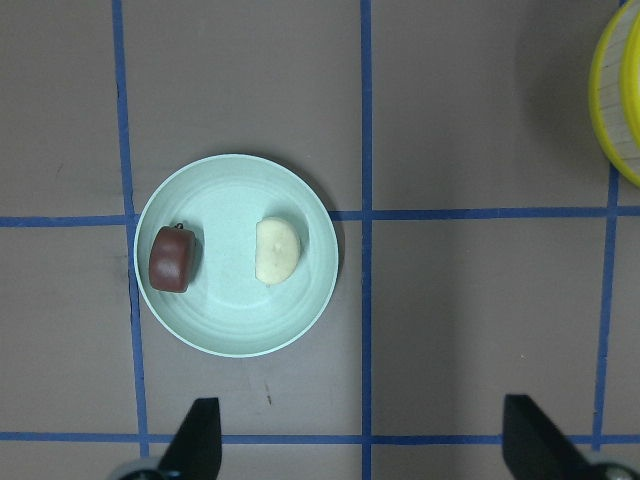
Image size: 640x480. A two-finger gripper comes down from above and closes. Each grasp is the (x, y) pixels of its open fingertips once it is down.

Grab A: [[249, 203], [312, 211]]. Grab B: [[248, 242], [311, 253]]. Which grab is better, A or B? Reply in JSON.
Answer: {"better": "B", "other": "slips"}

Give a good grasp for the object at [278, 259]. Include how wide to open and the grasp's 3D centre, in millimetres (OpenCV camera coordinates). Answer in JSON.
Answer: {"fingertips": [[249, 247], [312, 248]], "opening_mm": 63, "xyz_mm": [-44, 9, 463]}

